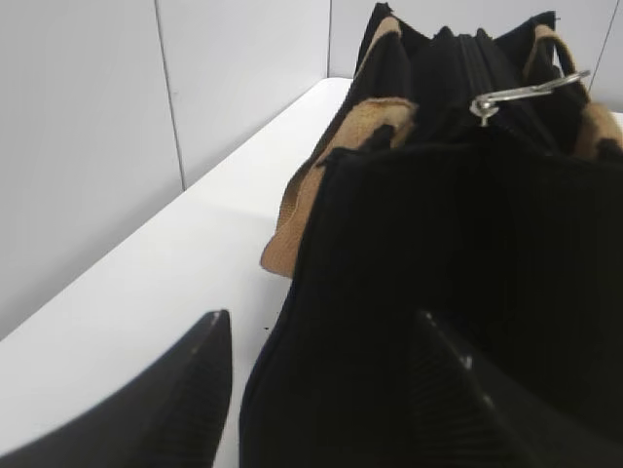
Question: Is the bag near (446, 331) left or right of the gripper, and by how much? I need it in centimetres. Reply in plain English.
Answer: The lateral shift required before the jaws line up with the bag near (446, 331) is 2.7 cm to the right.

